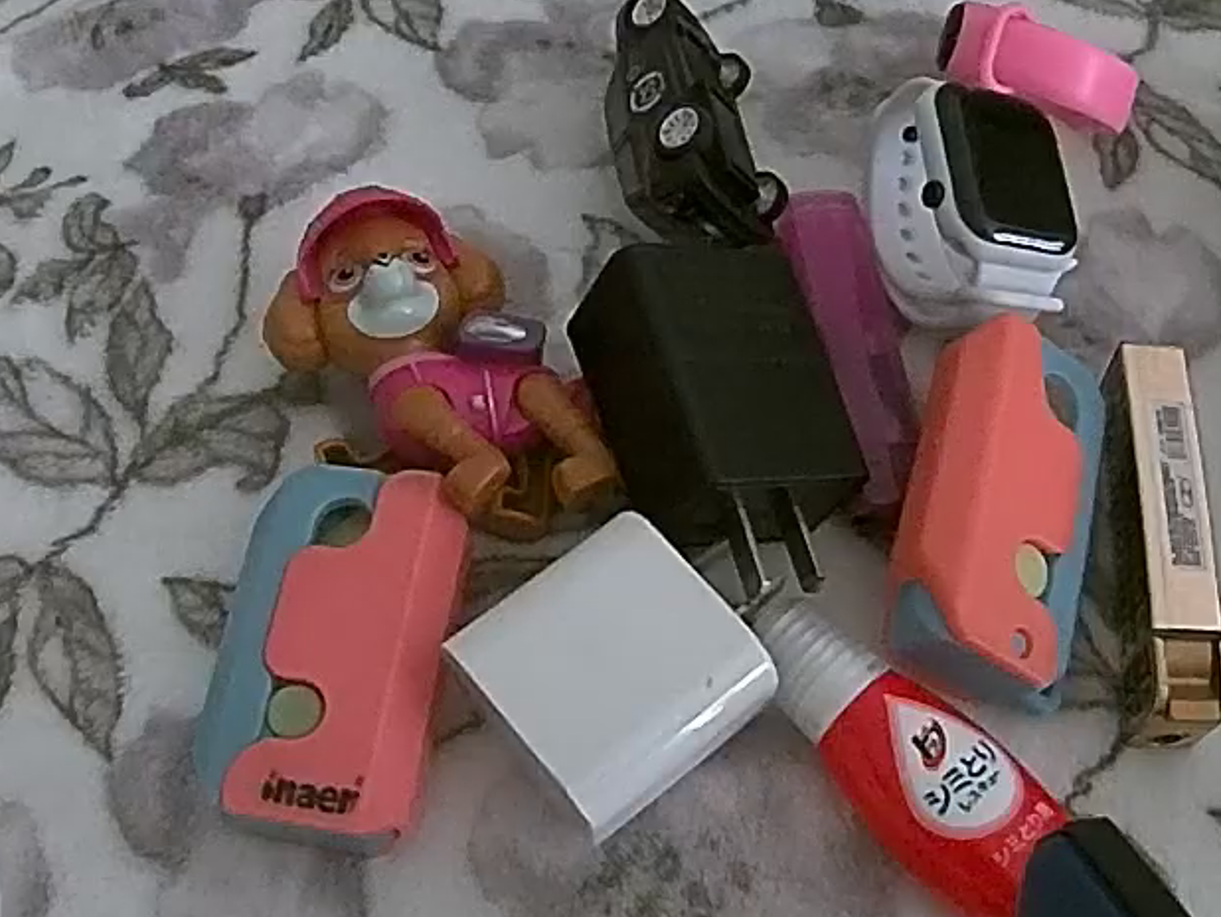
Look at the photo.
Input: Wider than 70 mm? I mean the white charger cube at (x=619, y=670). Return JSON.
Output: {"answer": false}
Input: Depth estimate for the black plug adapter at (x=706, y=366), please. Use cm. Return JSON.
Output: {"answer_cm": 21.8}
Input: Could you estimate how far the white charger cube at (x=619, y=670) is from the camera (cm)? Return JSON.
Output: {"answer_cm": 20.1}
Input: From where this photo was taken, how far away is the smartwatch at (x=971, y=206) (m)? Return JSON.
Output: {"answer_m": 0.217}
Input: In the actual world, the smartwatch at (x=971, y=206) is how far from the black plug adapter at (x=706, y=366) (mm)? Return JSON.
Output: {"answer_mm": 62}
